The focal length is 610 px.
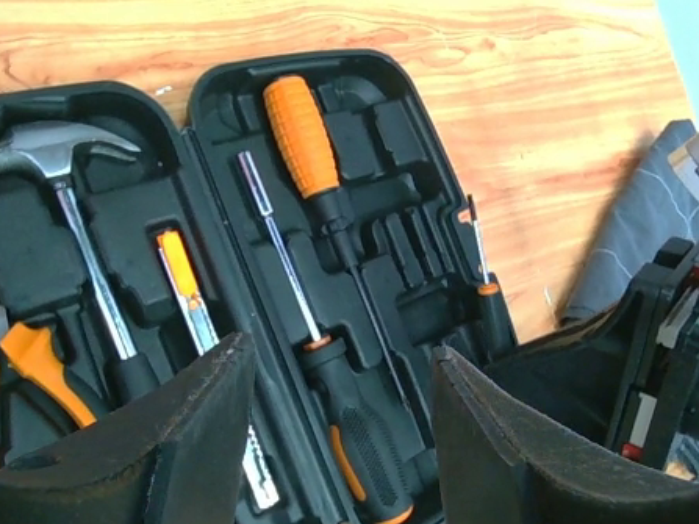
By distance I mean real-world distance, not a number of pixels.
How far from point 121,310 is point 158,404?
0.17 metres

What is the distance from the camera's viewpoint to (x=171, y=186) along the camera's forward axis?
0.898 ft

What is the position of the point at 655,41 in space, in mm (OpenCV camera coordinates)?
(294, -212, 591)

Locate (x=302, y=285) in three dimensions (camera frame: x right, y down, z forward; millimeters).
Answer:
(-23, 12, 302)

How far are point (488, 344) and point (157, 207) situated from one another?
0.20m

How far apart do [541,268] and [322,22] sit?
22.2 centimetres

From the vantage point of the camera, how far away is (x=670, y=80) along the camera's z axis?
1.933 ft

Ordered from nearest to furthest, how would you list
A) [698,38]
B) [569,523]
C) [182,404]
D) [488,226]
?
[569,523] → [182,404] → [488,226] → [698,38]

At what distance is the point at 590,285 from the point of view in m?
0.43

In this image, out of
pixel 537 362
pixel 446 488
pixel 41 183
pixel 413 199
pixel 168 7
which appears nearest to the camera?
pixel 446 488

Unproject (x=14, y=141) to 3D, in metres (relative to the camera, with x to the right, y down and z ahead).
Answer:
(-0.136, -0.049, 0.247)

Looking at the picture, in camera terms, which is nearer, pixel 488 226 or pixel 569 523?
pixel 569 523

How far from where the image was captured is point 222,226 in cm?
28.0

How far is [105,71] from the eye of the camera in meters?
0.30

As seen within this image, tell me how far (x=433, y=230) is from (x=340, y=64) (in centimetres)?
10.6

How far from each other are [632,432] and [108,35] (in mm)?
308

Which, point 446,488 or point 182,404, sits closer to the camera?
point 182,404

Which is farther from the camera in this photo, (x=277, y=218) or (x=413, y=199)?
(x=413, y=199)

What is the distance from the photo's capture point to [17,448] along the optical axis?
0.746 ft

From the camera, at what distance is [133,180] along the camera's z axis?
286mm

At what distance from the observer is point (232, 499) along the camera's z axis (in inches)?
4.84

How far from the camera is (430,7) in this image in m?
0.43

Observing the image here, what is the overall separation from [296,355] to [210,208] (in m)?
0.08
